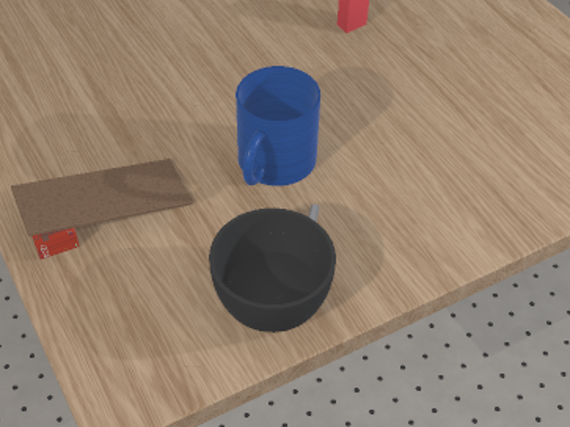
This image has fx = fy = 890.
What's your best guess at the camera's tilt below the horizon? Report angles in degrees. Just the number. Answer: 50
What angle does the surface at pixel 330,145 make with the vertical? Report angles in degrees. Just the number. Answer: 90
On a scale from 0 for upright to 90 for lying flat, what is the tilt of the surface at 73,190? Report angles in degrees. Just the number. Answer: 79
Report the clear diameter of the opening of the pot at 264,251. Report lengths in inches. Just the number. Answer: 4.2
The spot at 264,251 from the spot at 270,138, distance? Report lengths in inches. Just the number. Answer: 4.4
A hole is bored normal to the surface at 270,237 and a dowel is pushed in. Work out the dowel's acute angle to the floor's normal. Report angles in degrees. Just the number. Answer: 76
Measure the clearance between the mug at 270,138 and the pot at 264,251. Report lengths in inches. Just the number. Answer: 1.9
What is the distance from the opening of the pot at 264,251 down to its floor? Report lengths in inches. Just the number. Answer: 2.0
